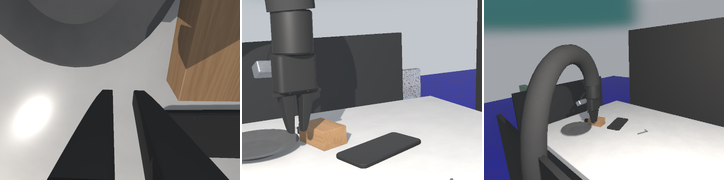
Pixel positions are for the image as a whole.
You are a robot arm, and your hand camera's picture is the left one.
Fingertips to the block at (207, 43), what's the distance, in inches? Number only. 2.6
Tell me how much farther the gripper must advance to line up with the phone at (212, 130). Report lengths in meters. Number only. 0.035
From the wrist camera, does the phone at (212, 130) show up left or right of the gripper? right
